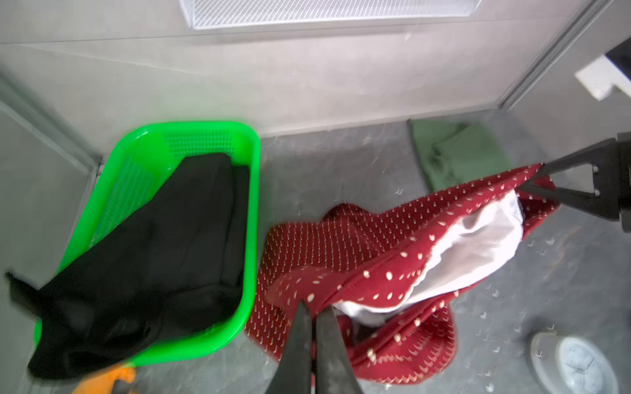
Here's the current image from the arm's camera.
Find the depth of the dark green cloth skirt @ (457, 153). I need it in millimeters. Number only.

562

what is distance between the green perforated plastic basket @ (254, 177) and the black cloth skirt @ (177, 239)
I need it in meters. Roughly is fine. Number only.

0.18

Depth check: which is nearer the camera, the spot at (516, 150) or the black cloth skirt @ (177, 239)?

black cloth skirt @ (177, 239)

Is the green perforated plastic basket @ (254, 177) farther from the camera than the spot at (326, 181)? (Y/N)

N.

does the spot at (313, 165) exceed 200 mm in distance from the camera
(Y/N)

Y.

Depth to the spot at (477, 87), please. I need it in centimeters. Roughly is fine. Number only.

66

